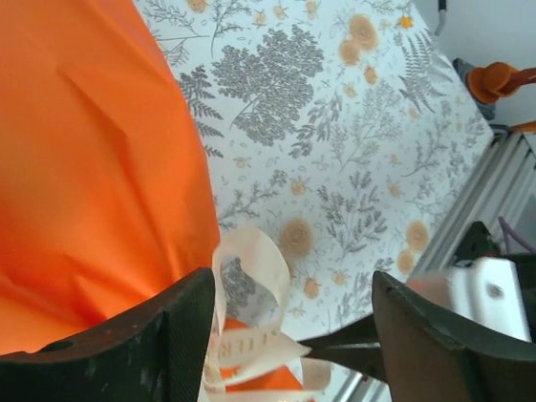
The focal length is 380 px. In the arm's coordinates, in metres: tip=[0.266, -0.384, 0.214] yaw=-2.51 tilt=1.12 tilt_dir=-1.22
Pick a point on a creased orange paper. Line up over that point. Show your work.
Creased orange paper: pixel (99, 204)
Where the gripper would land: (177, 285)
Gap right in the picture ≈ -0.068 m
Gap up in the picture ≈ 0.051 m
Picture right, in the arm's axes = (cos(yaw), sin(yaw)) = (cos(-2.51), sin(-2.51)) = (-0.807, -0.590)
Picture up, in the arm's axes = (-sin(yaw), cos(yaw)) = (0.590, -0.807)
Move = gap right × picture right + gap up × picture up = -0.068 × (-0.807, -0.590) + 0.051 × (0.590, -0.807) = (0.085, -0.001) m
New position = tip + move = (0.266, -0.384) + (0.085, -0.001) = (0.351, -0.385) m
Length of the move = √(0.085² + (-0.001)²) = 0.085 m
Lined up before the move (within 0.02 m)? 0.085 ≥ 0.02, so no
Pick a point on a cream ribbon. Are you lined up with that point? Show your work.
Cream ribbon: pixel (257, 350)
Where the gripper would land: (177, 285)
Gap right in the picture ≈ 0.033 m
Gap up in the picture ≈ -0.044 m
Picture right, in the arm's axes = (cos(yaw), sin(yaw)) = (cos(-2.51), sin(-2.51)) = (-0.807, -0.590)
Picture up, in the arm's axes = (-sin(yaw), cos(yaw)) = (0.590, -0.807)
Move = gap right × picture right + gap up × picture up = 0.033 × (-0.807, -0.590) + (-0.044) × (0.590, -0.807) = (-0.053, 0.016) m
New position = tip + move = (0.266, -0.384) + (-0.053, 0.016) = (0.213, -0.368) m
Length of the move = √((-0.053)² + 0.016²) = 0.055 m
Lined up (within 0.02 m)? 0.055 ≥ 0.02, so no
